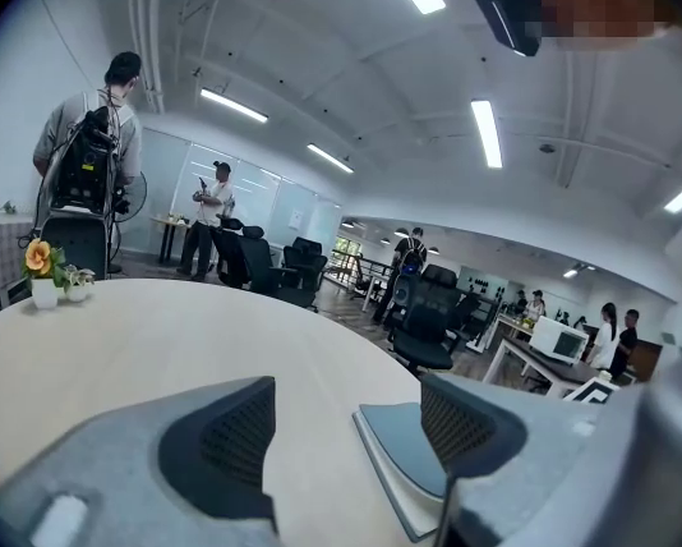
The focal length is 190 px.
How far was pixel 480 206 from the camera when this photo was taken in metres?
3.16

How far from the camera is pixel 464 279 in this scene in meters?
4.81

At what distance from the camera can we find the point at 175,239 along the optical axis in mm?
3175

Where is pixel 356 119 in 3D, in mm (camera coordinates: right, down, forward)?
(296, -3163, 3384)

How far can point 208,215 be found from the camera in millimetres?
2549

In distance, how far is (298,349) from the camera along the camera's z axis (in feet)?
1.48

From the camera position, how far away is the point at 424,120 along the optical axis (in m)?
2.80

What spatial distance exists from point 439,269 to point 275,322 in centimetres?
166.9

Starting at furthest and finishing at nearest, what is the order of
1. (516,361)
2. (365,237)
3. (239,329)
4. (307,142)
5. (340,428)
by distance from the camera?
(365,237) → (307,142) → (516,361) → (239,329) → (340,428)

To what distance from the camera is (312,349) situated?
0.47 meters

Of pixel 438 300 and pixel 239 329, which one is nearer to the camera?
pixel 239 329

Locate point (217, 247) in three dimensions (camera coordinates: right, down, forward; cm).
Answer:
(-138.9, -30.6, 198.4)

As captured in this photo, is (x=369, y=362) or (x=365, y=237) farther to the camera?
(x=365, y=237)

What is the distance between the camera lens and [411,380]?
43.7 cm

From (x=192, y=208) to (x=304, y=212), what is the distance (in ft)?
8.80

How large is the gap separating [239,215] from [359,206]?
3.19 m

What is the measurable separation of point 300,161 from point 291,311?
193.86 inches

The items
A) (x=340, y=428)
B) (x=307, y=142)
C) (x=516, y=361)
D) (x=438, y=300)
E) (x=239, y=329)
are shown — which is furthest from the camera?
(x=307, y=142)

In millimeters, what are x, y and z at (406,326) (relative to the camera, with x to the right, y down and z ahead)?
(624, 503, 1728)

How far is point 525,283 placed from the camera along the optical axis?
3.68 m

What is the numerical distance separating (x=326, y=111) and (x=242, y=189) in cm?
243.9

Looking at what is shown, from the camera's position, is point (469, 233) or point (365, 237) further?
point (365, 237)

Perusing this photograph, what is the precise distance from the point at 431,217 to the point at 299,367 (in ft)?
14.13
